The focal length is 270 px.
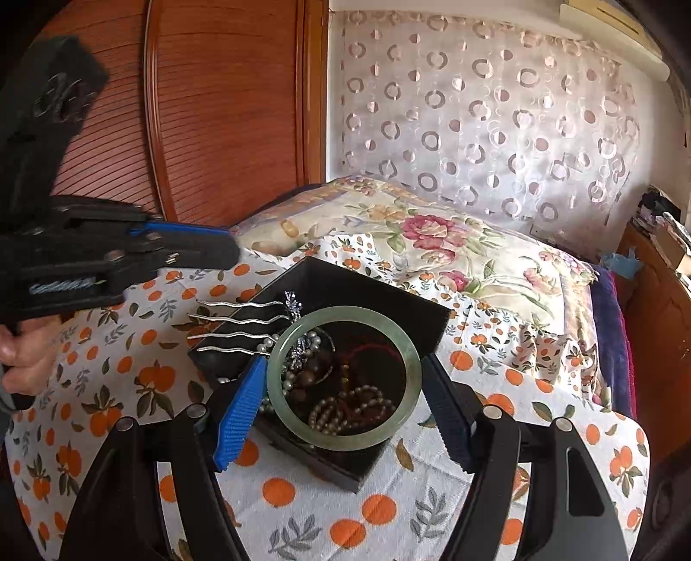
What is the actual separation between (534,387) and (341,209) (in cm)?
97.7

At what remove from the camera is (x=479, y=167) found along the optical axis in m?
1.535

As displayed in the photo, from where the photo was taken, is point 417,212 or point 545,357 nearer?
point 545,357

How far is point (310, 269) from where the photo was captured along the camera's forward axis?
0.222 meters

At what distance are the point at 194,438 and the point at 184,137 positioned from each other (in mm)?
944

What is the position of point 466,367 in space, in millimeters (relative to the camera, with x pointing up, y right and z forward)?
(-64, 103, 200)

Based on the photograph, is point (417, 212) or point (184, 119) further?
point (417, 212)

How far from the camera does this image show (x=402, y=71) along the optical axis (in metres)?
1.382

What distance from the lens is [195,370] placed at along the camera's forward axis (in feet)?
0.637

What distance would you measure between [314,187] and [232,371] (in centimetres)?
119.9

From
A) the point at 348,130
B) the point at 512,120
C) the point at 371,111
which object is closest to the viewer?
the point at 512,120

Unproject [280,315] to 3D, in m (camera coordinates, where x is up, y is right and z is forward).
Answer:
(-0.020, -0.051, 0.211)

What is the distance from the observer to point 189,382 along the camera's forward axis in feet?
0.608

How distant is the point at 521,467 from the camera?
12.8 cm

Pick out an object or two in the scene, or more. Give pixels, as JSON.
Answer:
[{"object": "pale green jade bangle", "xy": [343, 378]}]

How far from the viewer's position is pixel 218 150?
79.5cm

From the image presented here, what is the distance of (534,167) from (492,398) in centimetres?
185.0

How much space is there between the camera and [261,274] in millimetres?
296
